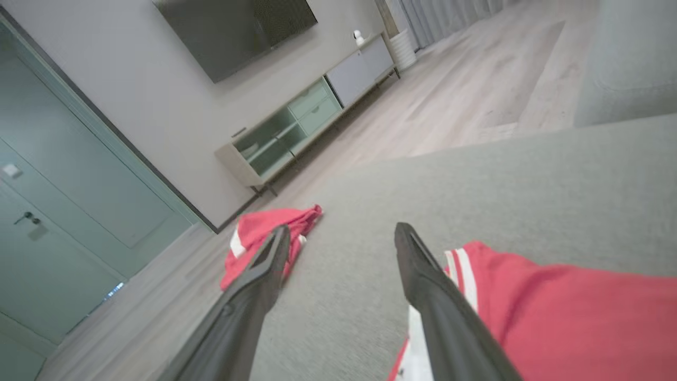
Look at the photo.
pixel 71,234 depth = 2.38 m
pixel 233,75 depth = 2.07 m
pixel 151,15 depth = 1.73 m
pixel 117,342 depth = 1.65 m
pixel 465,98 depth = 1.43 m
